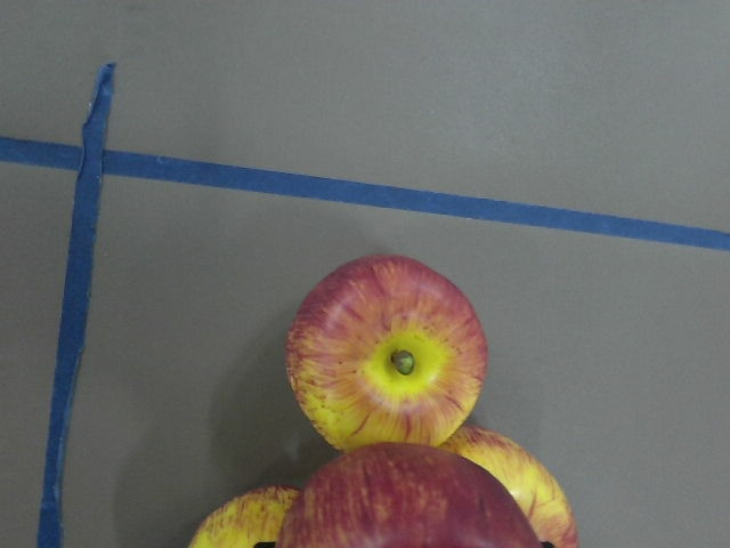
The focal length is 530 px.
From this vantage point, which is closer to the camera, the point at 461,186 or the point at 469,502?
the point at 469,502

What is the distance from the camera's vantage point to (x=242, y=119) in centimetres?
21.8

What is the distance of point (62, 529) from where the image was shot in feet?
0.670

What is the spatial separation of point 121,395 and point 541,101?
0.221 meters

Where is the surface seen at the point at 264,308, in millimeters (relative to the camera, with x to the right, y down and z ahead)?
(-42, 13, 219)

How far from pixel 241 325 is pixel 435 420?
0.298 ft

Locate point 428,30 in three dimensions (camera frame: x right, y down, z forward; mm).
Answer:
(28, -109, 234)

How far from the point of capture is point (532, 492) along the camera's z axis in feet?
0.584

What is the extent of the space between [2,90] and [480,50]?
0.198m

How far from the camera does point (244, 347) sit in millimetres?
218

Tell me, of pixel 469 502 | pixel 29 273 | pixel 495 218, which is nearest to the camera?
pixel 469 502

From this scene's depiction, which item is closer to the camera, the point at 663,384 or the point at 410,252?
the point at 410,252

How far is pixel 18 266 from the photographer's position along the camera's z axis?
0.204m

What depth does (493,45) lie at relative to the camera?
0.785 ft

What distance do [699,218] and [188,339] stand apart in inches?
9.66

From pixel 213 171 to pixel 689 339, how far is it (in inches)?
9.27

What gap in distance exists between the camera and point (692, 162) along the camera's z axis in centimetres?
25.9

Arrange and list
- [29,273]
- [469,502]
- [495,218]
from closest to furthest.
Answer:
[469,502] → [29,273] → [495,218]

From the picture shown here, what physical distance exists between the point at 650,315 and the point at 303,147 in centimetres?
18.1

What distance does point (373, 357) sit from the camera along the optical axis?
170mm

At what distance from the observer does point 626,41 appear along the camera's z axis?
253mm

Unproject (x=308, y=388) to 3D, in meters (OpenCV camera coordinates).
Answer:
(-0.018, 0.036, 0.171)

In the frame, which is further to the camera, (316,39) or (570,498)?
(570,498)
